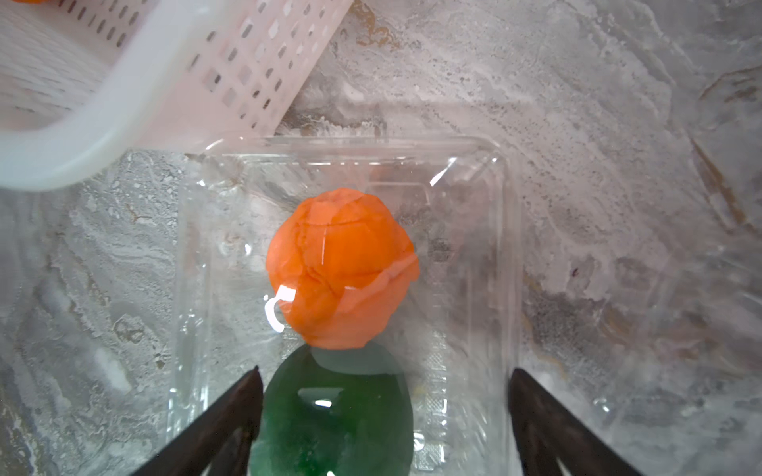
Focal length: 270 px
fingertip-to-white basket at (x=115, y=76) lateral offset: left: 65 mm
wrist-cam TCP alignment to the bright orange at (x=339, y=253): left: 16 mm, up: 37 mm
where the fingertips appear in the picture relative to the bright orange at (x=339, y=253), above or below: below
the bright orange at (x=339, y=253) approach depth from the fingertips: 24 mm
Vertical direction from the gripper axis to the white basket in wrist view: up
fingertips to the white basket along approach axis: 10 mm
